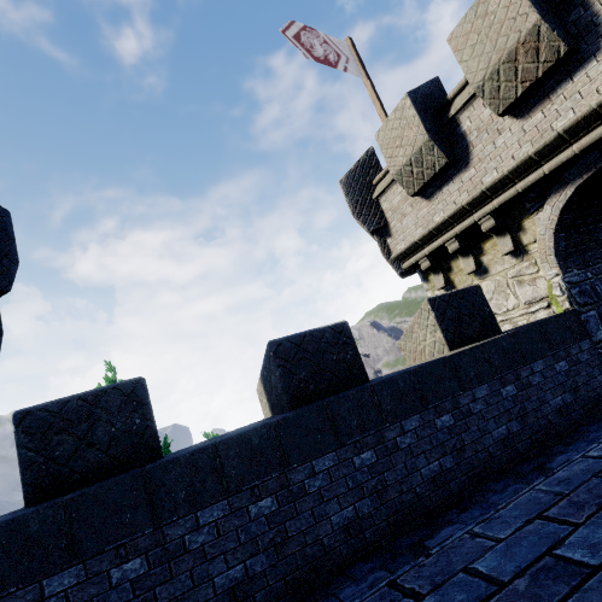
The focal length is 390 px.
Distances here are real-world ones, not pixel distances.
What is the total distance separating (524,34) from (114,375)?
1163 cm

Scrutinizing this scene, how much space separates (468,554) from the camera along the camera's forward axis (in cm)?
169

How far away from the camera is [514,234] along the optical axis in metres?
7.87

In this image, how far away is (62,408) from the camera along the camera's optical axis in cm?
425

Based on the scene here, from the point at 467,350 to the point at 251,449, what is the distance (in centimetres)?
350

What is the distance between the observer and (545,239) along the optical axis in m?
7.28

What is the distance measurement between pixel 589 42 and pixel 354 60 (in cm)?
709

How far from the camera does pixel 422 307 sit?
6.82 m

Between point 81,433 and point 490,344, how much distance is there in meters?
5.67

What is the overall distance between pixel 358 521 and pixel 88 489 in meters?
2.84

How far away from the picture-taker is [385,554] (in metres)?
4.25

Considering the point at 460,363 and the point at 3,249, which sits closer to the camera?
the point at 460,363

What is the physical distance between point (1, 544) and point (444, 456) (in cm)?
474

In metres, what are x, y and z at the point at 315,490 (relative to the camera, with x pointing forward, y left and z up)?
(4.35, -0.15, -2.10)

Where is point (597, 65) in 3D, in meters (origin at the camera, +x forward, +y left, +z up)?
(5.68, -4.35, 3.46)

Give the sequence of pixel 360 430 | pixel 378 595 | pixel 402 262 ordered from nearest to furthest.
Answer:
pixel 378 595, pixel 360 430, pixel 402 262

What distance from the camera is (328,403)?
4.74 meters

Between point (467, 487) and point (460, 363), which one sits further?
point (460, 363)

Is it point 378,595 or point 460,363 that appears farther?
point 460,363

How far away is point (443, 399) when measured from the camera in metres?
5.36

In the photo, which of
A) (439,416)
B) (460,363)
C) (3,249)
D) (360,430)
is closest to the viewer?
(360,430)

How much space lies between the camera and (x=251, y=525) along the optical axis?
13.1ft

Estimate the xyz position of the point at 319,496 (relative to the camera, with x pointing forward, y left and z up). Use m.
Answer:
(4.35, -0.19, -2.16)
